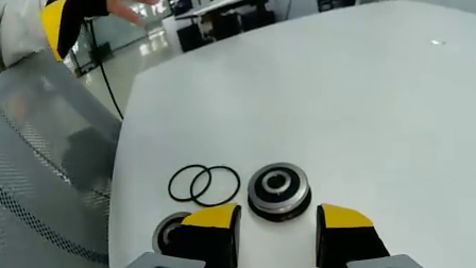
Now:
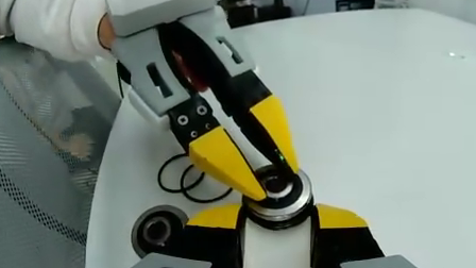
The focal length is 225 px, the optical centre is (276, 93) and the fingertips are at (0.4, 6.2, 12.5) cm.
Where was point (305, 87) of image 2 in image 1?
[297, 90]
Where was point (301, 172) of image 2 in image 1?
[297, 168]
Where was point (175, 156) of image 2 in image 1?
[184, 168]
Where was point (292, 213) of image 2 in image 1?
[292, 204]
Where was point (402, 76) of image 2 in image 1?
[387, 68]
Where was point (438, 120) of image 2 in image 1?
[426, 107]
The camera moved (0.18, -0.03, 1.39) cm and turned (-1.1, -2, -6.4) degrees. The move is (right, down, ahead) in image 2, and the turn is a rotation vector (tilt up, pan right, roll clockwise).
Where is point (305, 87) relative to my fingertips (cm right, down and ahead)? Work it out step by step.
In image 1: (297, 90)
Lens distortion: small
Without the rotation = (297, 90) rotated by (1.1, 2, 6.4) degrees = (305, 88)
Shift in y = 88 - 87 = 1 px, too small to triangulate
Depth ~ 27.2 cm
Right of the camera = (x - centre x) * depth / focal length = (305 - 276) * 27.2 / 225 = 3.5 cm
Down from the camera = (y - centre y) * depth / focal length = (87 - 93) * 27.2 / 225 = -0.7 cm
From the fingertips = (right, down, depth) - fingertips = (3.5, -0.7, 27.2) - (0.4, 6.2, 12.5) = (3.1, -6.9, 14.7) cm
If I closed now, would that point be between the fingertips? no
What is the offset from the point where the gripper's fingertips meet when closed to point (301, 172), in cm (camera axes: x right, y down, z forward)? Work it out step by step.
In image 1: (297, 168)
Lens distortion: small
Without the rotation = (297, 168) rotated by (1.1, 2, 6.4) degrees = (297, 166)
Shift in y = 166 - 172 = -6 px, too small to triangulate
Depth ~ 13.4 cm
Right of the camera ~ 1.6 cm
Down from the camera ~ 5.0 cm
From the fingertips = (right, down, depth) - fingertips = (1.6, 5.0, 13.4) - (0.4, 6.2, 12.5) = (1.2, -1.2, 0.9) cm
If I closed now, would that point be between the fingertips? maybe
